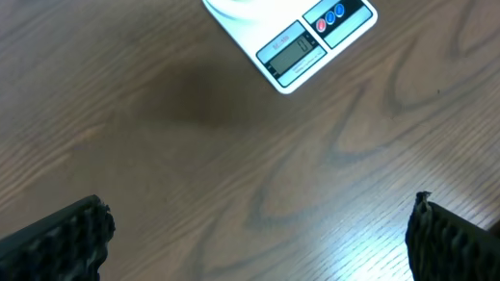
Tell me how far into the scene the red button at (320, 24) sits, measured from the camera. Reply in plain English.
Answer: Approximately 14.7 inches.
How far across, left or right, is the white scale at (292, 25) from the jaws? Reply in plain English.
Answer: Roughly 1.4 inches to the right.
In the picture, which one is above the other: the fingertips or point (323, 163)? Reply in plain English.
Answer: Point (323, 163) appears above the fingertips in the picture.
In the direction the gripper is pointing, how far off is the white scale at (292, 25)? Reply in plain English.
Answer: I'd say 12.2 inches.
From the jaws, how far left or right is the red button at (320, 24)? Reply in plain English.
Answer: 2.7 inches to the right.
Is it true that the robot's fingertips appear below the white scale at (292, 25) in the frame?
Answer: Yes.
